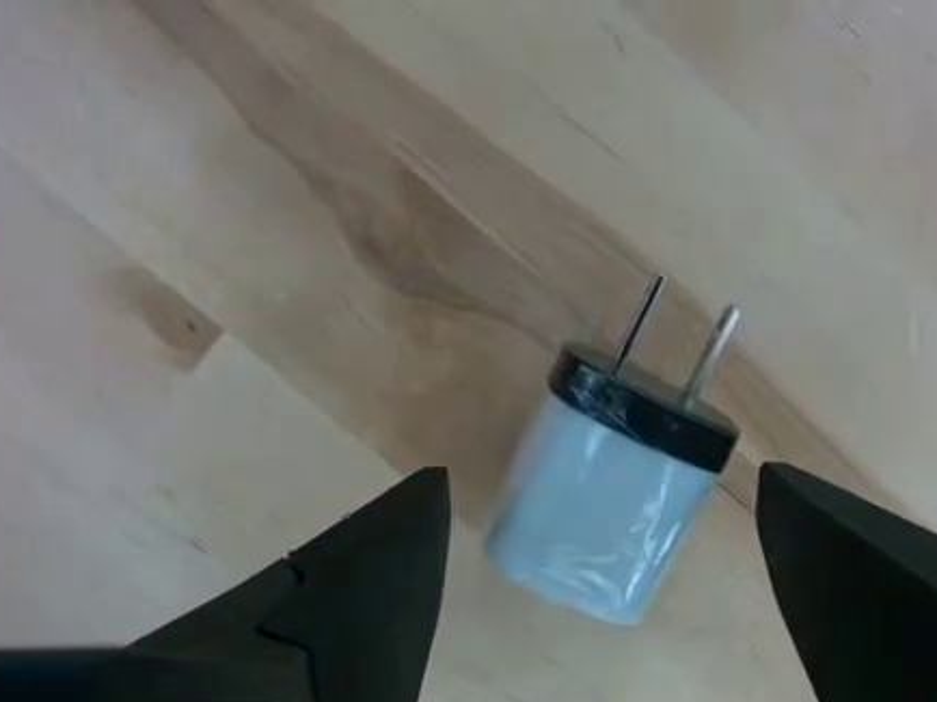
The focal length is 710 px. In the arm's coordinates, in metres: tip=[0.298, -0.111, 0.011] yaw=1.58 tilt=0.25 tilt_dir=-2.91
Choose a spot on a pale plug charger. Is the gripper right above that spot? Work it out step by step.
Pale plug charger: pixel (609, 497)
Spot straight below the gripper: (622, 502)
Error right in the picture: about -0.002 m
Error up in the picture: about 0.002 m
Picture right, in the arm's axes = (cos(yaw), sin(yaw)) = (cos(1.58), sin(1.58)) = (-0.009, 1.000)
Picture up, in the arm's axes = (-sin(yaw), cos(yaw)) = (-1.000, -0.009)
Move = error right * picture right + error up * picture up = -0.002 * (-0.009, 1.000) + 0.002 * (-1.000, -0.009) = (-0.002, -0.002) m
New position = tip + move = (0.298, -0.111) + (-0.002, -0.002) = (0.296, -0.113) m
Length of the move = sqrt((-0.002)^2 + (-0.002)^2) = 0.003 m
Lined up (within 0.02 m)? 0.003 < 0.02, so yes
